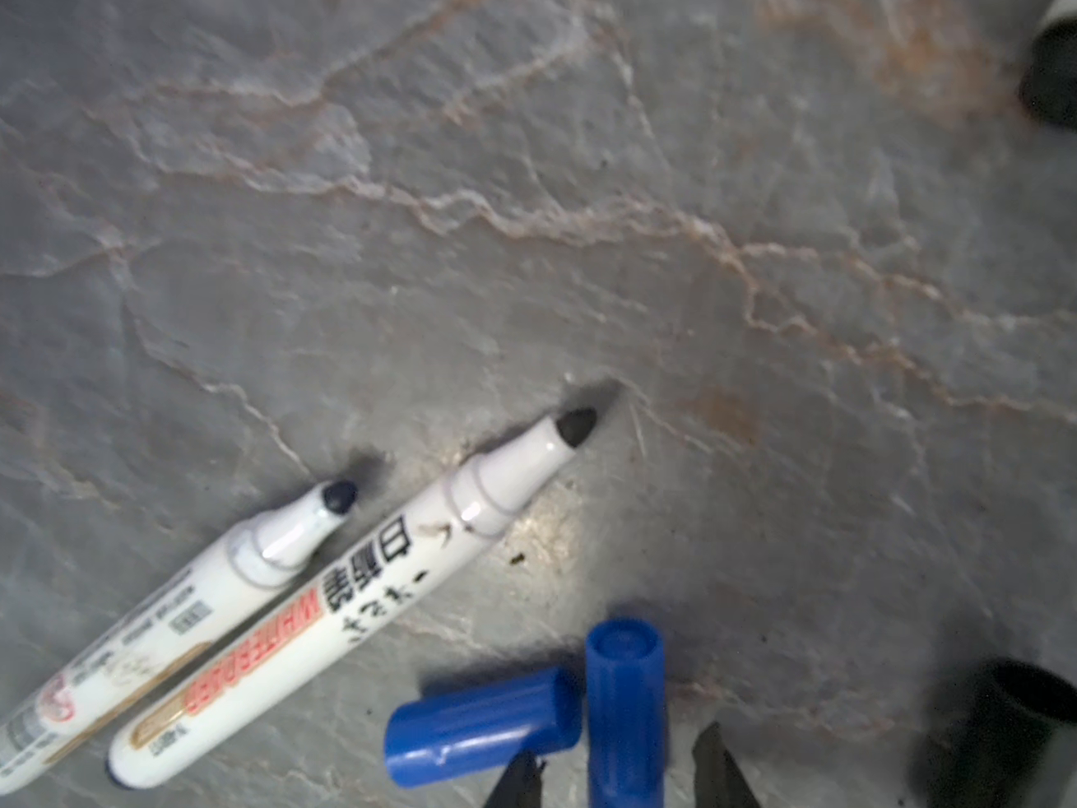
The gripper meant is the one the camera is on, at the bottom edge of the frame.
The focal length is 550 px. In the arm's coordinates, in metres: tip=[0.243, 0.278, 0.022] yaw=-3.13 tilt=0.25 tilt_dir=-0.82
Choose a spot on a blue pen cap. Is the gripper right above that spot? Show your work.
Blue pen cap: at (624, 759)
Going straight down, the gripper lands at: (614, 780)
Error right in the picture ≈ 0.002 m
Error up in the picture ≈ 0.006 m
Picture right, in the arm's axes = (cos(yaw), sin(yaw)) = (cos(-3.13), sin(-3.13)) = (-1.000, -0.012)
Picture up, in the arm's axes = (-sin(yaw), cos(yaw)) = (0.012, -1.000)
Move = error right * picture right + error up * picture up = 0.002 * (-1.000, -0.012) + 0.006 * (0.012, -1.000) = (-0.002, -0.006) m
Target = tip + move = (0.243, 0.278) + (-0.002, -0.006) = (0.241, 0.272) m
Distance to move = sqrt((-0.002)^2 + (-0.006)^2) = 0.006 m
Lined up (within 0.02 m)? 0.006 < 0.02, so yes
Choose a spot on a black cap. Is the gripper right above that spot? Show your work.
Black cap: at (1008, 776)
Going straight down, the gripper lands at: (614, 780)
Error right in the picture ≈ 0.059 m
Error up in the picture ≈ 0.011 m
Picture right, in the arm's axes = (cos(yaw), sin(yaw)) = (cos(-3.13), sin(-3.13)) = (-1.000, -0.012)
Picture up, in the arm's axes = (-sin(yaw), cos(yaw)) = (0.012, -1.000)
Move = error right * picture right + error up * picture up = 0.059 * (-1.000, -0.012) + 0.011 * (0.012, -1.000) = (-0.059, -0.012) m
Target = tip + move = (0.243, 0.278) + (-0.059, -0.012) = (0.184, 0.266) m
Distance to move = sqrt((-0.059)^2 + (-0.012)^2) = 0.060 m
Lined up (within 0.02 m)? 0.060 >= 0.02, so no
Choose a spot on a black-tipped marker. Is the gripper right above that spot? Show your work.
Black-tipped marker: at (299, 621)
Going straight down, the gripper lands at: (614, 780)
Error right in the picture ≈ -0.054 m
Error up in the picture ≈ 0.025 m
Picture right, in the arm's axes = (cos(yaw), sin(yaw)) = (cos(-3.13), sin(-3.13)) = (-1.000, -0.012)
Picture up, in the arm's axes = (-sin(yaw), cos(yaw)) = (0.012, -1.000)
Move = error right * picture right + error up * picture up = -0.054 * (-1.000, -0.012) + 0.025 * (0.012, -1.000) = (0.054, -0.024) m
Target = tip + move = (0.243, 0.278) + (0.054, -0.024) = (0.297, 0.254) m
Distance to move = sqrt(0.054^2 + (-0.024)^2) = 0.059 m
Lined up (within 0.02 m)? 0.059 >= 0.02, so no
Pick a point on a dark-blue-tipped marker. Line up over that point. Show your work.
Dark-blue-tipped marker: at (163, 648)
Going straight down, the gripper lands at: (614, 780)
Error right in the picture ≈ -0.083 m
Error up in the picture ≈ 0.016 m
Picture right, in the arm's axes = (cos(yaw), sin(yaw)) = (cos(-3.13), sin(-3.13)) = (-1.000, -0.012)
Picture up, in the arm's axes = (-sin(yaw), cos(yaw)) = (0.012, -1.000)
Move = error right * picture right + error up * picture up = -0.083 * (-1.000, -0.012) + 0.016 * (0.012, -1.000) = (0.083, -0.015) m
Target = tip + move = (0.243, 0.278) + (0.083, -0.015) = (0.326, 0.263) m
Distance to move = sqrt(0.083^2 + (-0.015)^2) = 0.084 m
Lined up before moving (within 0.02 m)? 0.084 >= 0.02, so no
